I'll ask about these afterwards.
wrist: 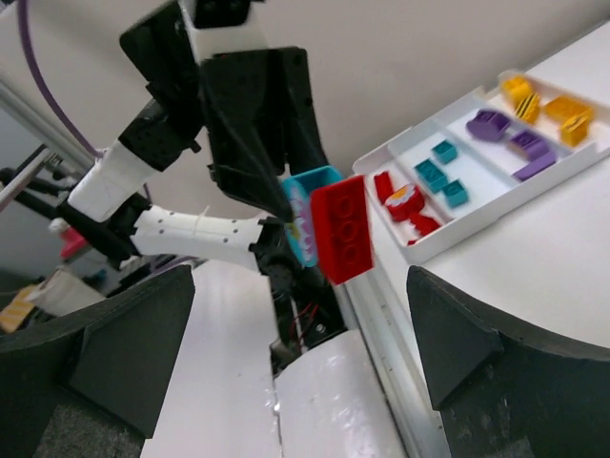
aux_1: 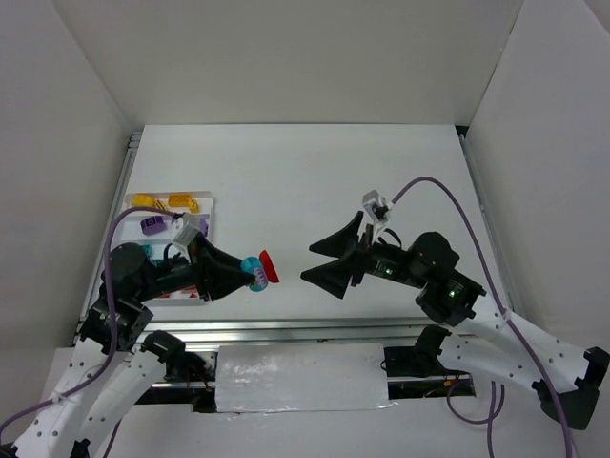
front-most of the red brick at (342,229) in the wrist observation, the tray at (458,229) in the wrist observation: The red brick.
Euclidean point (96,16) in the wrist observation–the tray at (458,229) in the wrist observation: 635 millimetres.
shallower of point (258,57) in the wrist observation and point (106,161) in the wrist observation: Point (258,57) in the wrist observation.
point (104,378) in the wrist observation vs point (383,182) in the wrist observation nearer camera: Point (104,378) in the wrist observation.
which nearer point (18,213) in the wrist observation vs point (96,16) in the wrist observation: Point (96,16) in the wrist observation.
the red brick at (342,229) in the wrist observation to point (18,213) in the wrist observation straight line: 2660 millimetres.
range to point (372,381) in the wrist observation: 461 millimetres.
